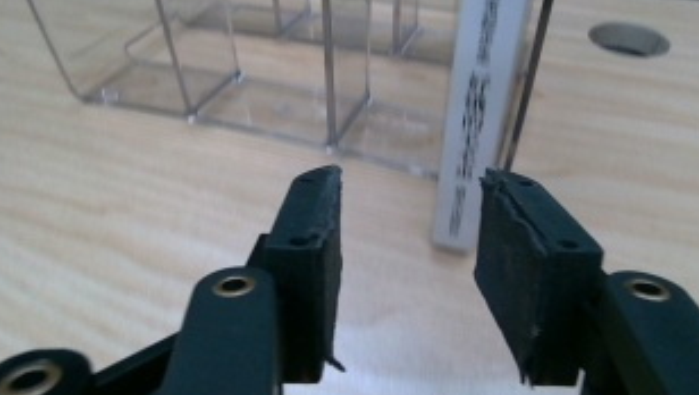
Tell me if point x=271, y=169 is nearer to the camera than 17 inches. yes
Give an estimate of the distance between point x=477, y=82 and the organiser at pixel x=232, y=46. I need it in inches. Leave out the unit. 6.7
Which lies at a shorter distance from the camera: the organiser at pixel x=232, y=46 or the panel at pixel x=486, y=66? panel
